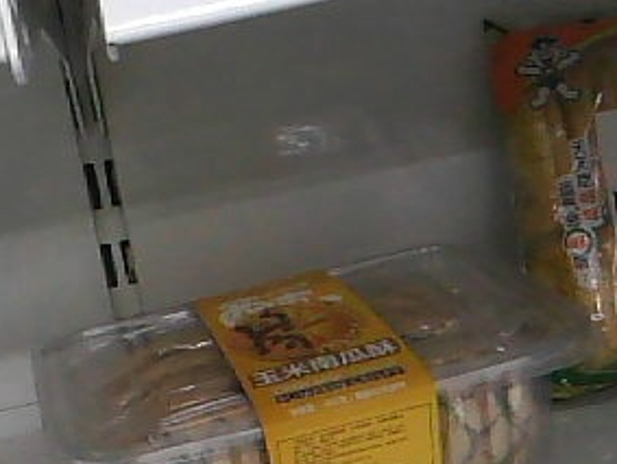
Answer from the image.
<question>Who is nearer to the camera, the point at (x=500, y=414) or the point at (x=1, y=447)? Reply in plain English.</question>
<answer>The point at (x=500, y=414), by the look of it.</answer>
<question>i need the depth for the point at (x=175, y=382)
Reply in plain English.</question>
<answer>The camera is 46.0 cm from the point at (x=175, y=382).</answer>
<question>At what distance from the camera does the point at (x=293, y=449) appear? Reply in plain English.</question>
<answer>I'd say 43.7 cm.</answer>
